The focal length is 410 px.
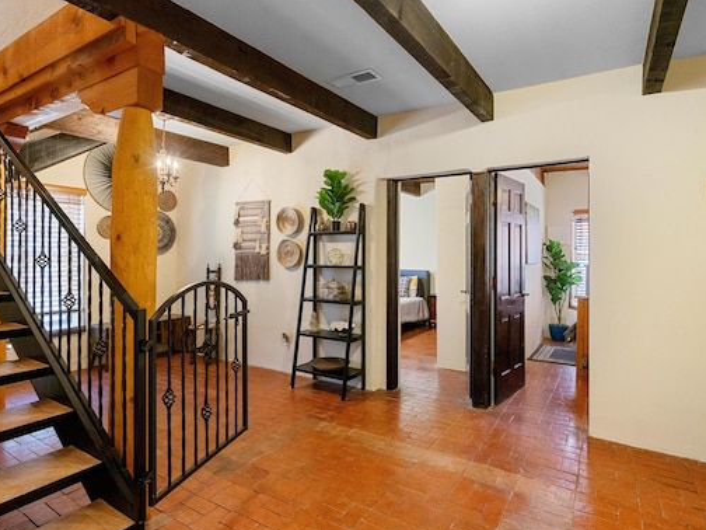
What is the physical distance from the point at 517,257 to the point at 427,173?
1285 mm

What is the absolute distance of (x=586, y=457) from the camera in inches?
111

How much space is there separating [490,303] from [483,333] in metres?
0.27

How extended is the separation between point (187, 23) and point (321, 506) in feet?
9.07

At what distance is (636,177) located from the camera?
295cm

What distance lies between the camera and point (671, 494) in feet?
7.79

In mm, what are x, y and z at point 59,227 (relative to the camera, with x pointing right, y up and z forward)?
(-1616, 204, 2260)

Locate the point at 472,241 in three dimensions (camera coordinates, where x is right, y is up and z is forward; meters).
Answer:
(1.08, 0.21, 3.72)

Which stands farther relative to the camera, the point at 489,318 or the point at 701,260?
the point at 489,318

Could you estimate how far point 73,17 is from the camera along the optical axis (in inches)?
92.5

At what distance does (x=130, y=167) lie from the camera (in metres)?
2.22

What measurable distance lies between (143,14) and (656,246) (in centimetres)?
348

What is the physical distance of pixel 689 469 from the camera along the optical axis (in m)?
2.68

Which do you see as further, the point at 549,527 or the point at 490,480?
the point at 490,480

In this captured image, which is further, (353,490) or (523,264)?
(523,264)

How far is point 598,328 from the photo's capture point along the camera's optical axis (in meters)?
3.10

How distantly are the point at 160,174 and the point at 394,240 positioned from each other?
2592 mm

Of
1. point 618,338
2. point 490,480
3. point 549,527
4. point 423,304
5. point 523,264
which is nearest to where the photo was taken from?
point 549,527

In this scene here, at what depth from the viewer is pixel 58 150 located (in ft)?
14.8

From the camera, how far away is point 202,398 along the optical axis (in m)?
3.92

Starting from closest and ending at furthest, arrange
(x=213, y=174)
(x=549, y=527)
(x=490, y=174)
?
1. (x=549, y=527)
2. (x=490, y=174)
3. (x=213, y=174)

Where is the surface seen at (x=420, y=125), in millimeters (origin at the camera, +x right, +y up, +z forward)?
(635, 1305, 3866)

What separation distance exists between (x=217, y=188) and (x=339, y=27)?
345 centimetres
